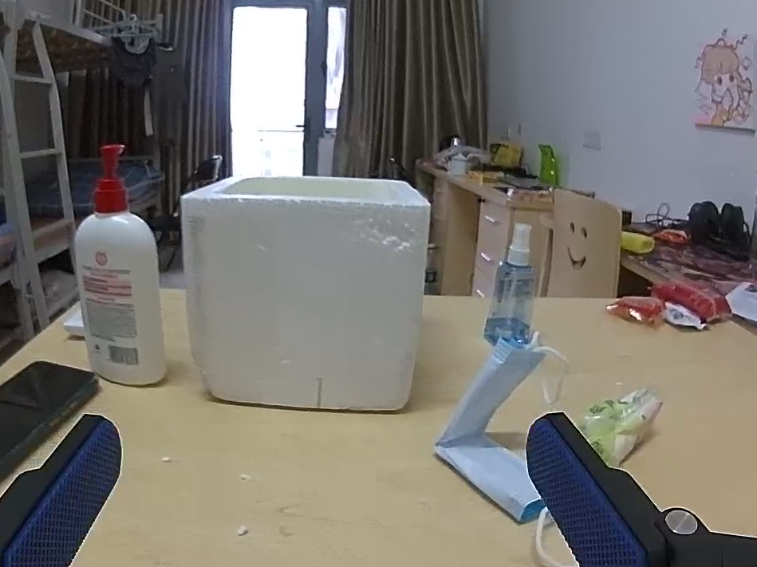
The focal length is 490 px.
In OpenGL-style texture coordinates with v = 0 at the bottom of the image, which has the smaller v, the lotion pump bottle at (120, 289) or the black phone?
The black phone.
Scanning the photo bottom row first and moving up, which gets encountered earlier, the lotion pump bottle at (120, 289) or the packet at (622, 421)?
The packet.
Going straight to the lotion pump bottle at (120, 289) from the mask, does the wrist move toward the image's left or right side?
Left.
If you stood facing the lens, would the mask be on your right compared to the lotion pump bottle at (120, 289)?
No.
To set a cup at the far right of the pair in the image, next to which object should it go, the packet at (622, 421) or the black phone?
The packet.
